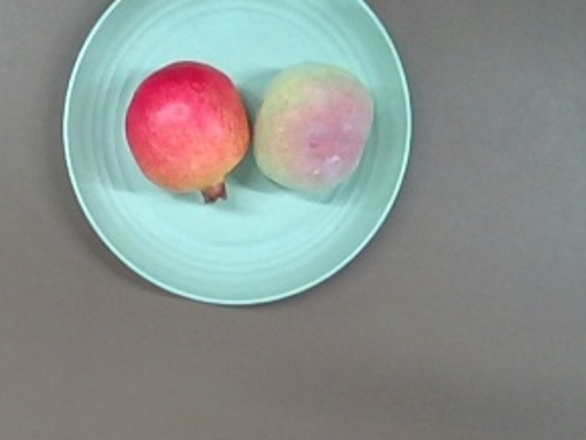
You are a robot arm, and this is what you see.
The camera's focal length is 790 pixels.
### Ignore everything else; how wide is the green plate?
around 226 mm

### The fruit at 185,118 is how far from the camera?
around 454 mm

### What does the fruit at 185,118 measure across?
around 75 mm

